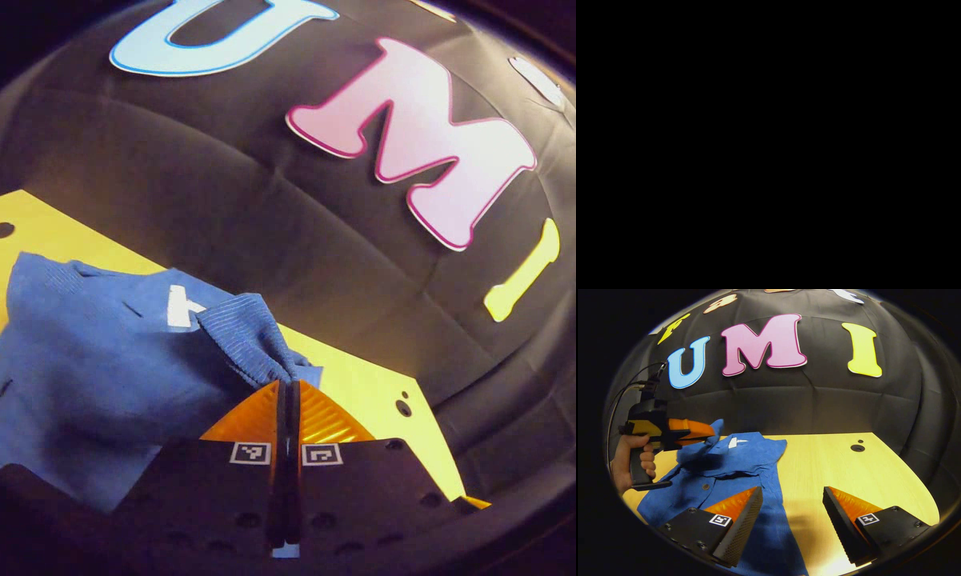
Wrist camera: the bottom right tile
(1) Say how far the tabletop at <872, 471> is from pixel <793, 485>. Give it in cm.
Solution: 22.0 cm
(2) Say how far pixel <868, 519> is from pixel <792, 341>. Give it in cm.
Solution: 54.0 cm
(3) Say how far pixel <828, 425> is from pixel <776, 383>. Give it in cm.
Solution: 29.5 cm
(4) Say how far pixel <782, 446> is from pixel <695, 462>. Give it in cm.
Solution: 32.0 cm
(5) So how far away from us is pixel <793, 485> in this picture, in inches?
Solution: 10.7 in
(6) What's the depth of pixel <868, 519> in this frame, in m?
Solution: 0.045 m
